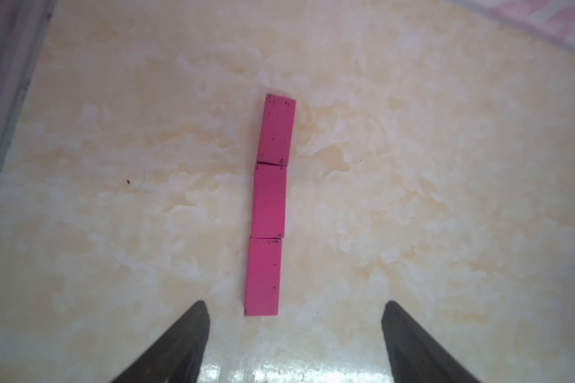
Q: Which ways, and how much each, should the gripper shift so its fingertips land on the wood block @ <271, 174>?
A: left by 0.02 meters; up by 0.01 meters; forward by 0.11 meters
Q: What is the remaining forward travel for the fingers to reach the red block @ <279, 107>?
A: 0.14 meters
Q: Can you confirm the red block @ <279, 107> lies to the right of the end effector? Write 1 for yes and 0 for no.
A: 0
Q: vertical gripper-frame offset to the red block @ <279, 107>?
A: up by 0.06 meters
